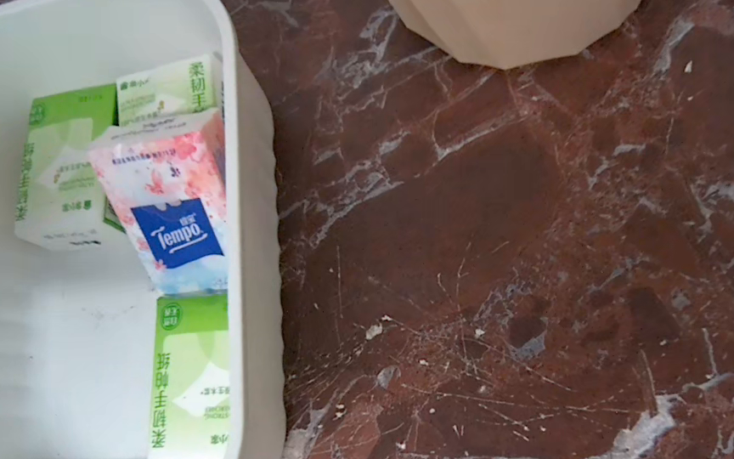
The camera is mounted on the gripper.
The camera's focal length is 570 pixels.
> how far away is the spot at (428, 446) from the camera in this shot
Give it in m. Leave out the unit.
0.256
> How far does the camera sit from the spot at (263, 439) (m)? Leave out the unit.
0.245
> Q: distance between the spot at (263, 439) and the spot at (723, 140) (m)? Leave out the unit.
0.248
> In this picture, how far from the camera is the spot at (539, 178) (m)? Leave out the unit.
0.282
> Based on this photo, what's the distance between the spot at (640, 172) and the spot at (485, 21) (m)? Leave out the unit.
0.098
